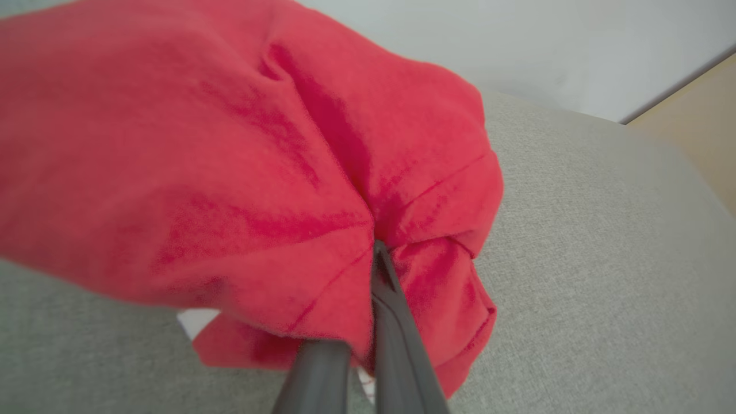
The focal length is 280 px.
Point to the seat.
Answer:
(575, 258)

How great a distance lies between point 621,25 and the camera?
0.434 metres

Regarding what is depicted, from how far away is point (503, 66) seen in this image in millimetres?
492

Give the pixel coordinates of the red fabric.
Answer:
[230, 161]

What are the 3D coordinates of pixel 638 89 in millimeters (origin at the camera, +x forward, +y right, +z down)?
(563, 582, -299)

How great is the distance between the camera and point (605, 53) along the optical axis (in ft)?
1.579

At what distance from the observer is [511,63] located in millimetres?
488

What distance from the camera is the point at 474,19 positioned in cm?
40.8

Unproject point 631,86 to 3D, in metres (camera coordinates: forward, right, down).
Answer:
(0.555, 0.556, -0.300)

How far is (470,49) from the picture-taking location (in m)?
0.454

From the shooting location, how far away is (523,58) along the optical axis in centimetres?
48.1

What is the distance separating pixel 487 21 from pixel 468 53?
0.054 meters

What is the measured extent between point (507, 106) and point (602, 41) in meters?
0.413

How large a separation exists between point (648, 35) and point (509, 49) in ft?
0.845

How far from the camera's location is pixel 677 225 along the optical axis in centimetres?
23.6

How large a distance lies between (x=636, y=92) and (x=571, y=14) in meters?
0.305
